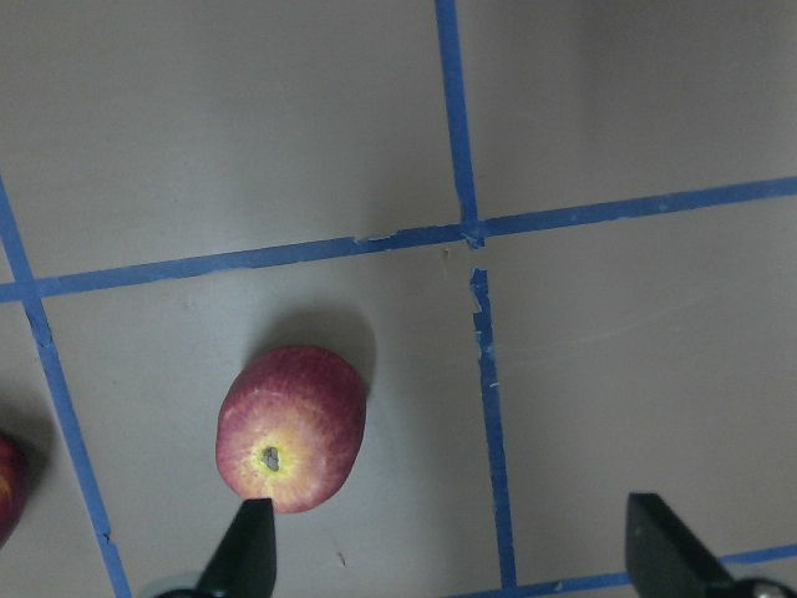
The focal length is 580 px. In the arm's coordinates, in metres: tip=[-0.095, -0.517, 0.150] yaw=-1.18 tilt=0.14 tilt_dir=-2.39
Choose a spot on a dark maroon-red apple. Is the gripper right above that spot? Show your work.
Dark maroon-red apple: at (292, 417)
Where the gripper would land: (411, 332)
Error right in the picture ≈ -0.059 m
Error up in the picture ≈ -0.019 m
Picture right, in the arm's axes = (cos(yaw), sin(yaw)) = (cos(-1.18), sin(-1.18)) = (0.381, -0.925)
Picture up, in the arm's axes = (-sin(yaw), cos(yaw)) = (0.925, 0.381)
Move = error right × picture right + error up × picture up = -0.059 × (0.381, -0.925) + (-0.019) × (0.925, 0.381) = (-0.040, 0.047) m
Goal = tip + move = (-0.095, -0.517) + (-0.040, 0.047) = (-0.135, -0.470) m
Length of the move = √((-0.040)² + 0.047²) = 0.062 m
Lined up (within 0.02 m)? 0.062 ≥ 0.02, so no
